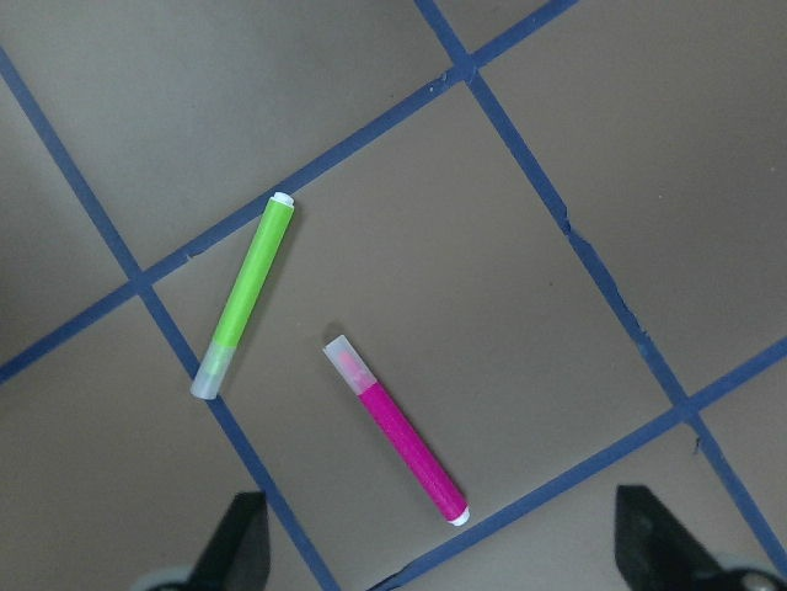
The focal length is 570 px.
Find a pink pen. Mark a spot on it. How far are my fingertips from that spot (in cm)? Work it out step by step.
Where the fingertips would meet: pixel (438, 501), depth ~ 16.0 cm
Pink pen: pixel (438, 485), depth ~ 33.6 cm
Forward = object depth - fingertip depth = 33.6 - 16.0 = 17.6 cm
Right of the fingertips ~ 1.3 cm
Down from the fingertips ~ 5.4 cm
Distance = sqrt(forward**2 + right**2 + down**2) = sqrt(17.6**2 + 1.3**2 + 5.4**2) = 18.5 cm
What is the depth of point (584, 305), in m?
0.338
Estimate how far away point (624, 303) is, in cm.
33.6
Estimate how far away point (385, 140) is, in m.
0.345
